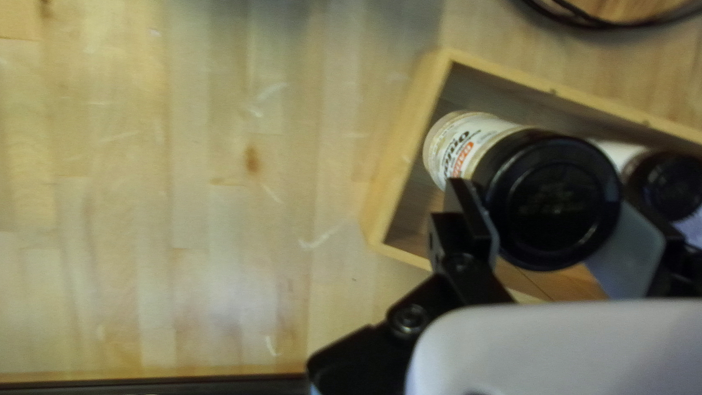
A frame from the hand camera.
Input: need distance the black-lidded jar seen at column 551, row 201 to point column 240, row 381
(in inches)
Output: Around 13.4 in.
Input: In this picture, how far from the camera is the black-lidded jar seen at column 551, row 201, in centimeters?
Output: 13.7 cm from the camera.
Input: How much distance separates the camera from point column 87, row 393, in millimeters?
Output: It's about 370 mm away.
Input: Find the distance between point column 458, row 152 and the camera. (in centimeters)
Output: Estimated at 18.9 cm.
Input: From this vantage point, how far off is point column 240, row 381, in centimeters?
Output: Close to 38.9 cm.
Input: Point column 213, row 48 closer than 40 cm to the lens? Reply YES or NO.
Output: YES
